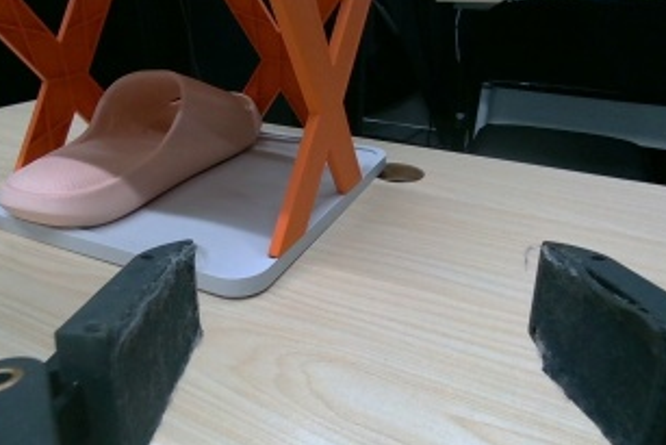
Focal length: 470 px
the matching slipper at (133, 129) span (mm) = 196
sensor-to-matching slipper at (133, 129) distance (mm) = 411
